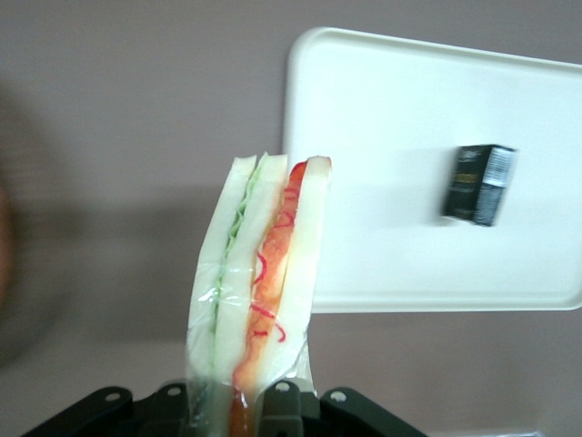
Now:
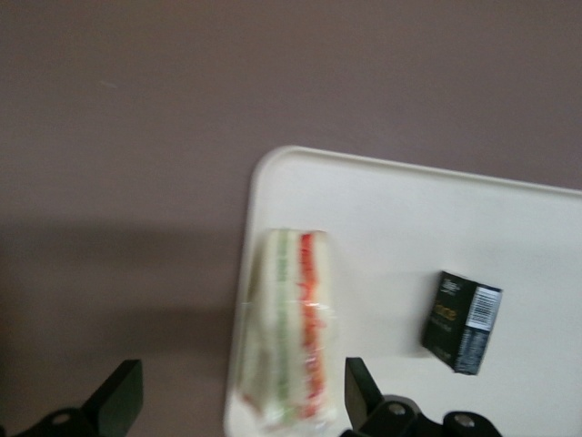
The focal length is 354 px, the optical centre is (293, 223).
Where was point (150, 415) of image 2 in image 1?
hidden
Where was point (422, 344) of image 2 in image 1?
[444, 213]
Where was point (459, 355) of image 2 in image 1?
[477, 209]
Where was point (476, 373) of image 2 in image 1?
[493, 224]
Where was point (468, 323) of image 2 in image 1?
[485, 181]
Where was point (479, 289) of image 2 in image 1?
[494, 150]
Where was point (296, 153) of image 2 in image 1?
[327, 36]
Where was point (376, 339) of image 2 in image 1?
[402, 209]
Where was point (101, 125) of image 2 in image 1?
[145, 12]
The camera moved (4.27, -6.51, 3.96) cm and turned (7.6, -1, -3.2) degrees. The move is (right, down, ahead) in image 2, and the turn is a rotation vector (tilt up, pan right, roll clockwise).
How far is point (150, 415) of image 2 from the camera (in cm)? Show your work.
Same point in image 1: hidden, so can't triangulate
Depth ≈ 29.7 cm
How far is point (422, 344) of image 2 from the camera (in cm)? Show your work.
Same point in image 1: (444, 213)
Lens distortion: small
Without the rotation = (444, 213) rotated by (-7.6, 1, 3.2) degrees = (451, 269)
Shift in y = 269 − 344 = -75 px
Pixels from centre = 269 − 223 = 46 px
Depth = (focal length × move down − pixels from centre × move ahead) ÷ shift = (354 × (-6.51) − 46 × 3.96) ÷ (-75) = (-2304.54 − 182.16) ÷ (-75) = -2486.7 ÷ (-75) = 33.2 cm
